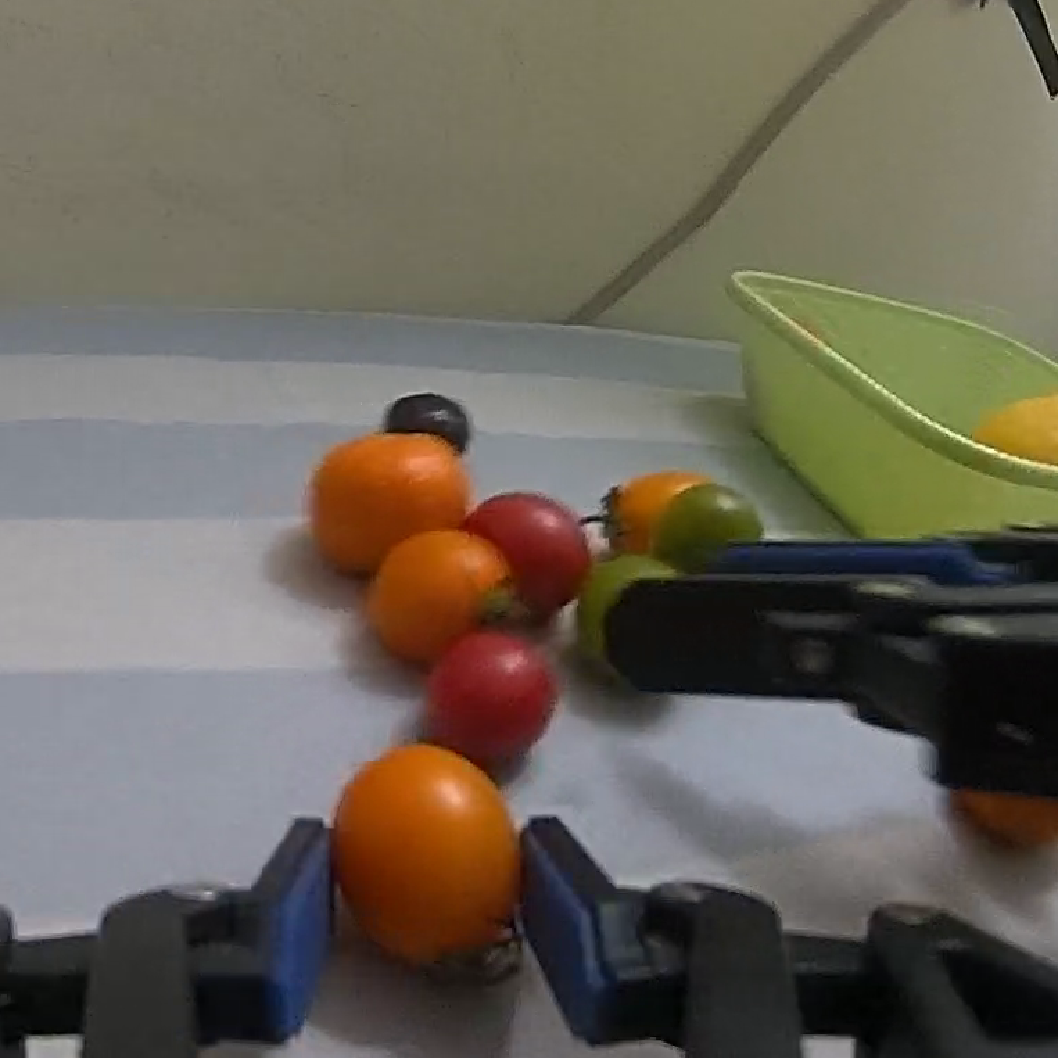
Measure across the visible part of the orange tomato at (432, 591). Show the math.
Physical size ~ 3.1 cm
Edge pixels: (375, 630), (497, 548)
Size in pixels = sqrt((497 - 375)**2 + (630 - 548)**2) = 147 px
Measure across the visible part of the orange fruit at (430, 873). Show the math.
Physical size ~ 3.0 cm
Edge pixels: (397, 749), (453, 954)
Size in pixels = sqrt((453 - 397)**2 + (954 - 749)**2) = 213 px
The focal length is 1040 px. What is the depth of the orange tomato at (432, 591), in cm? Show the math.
Depth = focal length * physical size / size in pixels = 1040 * 3.1 / 147 = 21.9 cm
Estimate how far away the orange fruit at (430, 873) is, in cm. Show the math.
Depth = focal length * physical size / size in pixels = 1040 * 3.0 / 213 = 14.6 cm
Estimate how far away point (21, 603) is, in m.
0.216
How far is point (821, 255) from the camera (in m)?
0.488
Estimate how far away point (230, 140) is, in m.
0.369
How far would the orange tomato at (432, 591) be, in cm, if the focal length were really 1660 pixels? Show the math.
Depth = focal length * physical size / size in pixels = 1660 * 3.1 / 147 = 35.0 cm
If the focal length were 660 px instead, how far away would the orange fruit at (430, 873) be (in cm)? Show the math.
Depth = focal length * physical size / size in pixels = 660 * 3.0 / 213 = 9.3 cm
